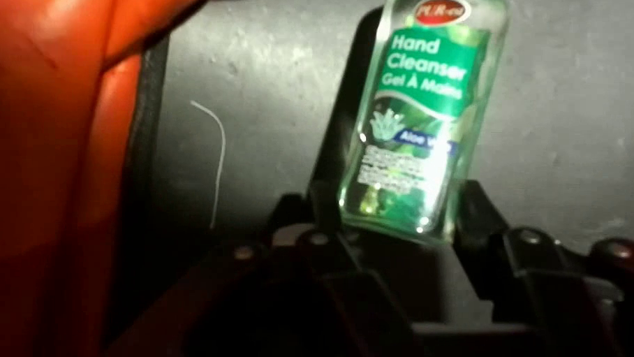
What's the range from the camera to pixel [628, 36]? Its depth is about 21.2 centimetres.
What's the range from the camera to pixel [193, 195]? Its depth is about 19.0 centimetres.
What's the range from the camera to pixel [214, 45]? Its depth is about 18.8 centimetres.
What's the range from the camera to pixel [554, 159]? Its depth is about 21.1 centimetres.
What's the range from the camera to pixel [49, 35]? Its depth is about 13.9 centimetres.
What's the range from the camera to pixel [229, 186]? Its depth is about 19.2 centimetres.
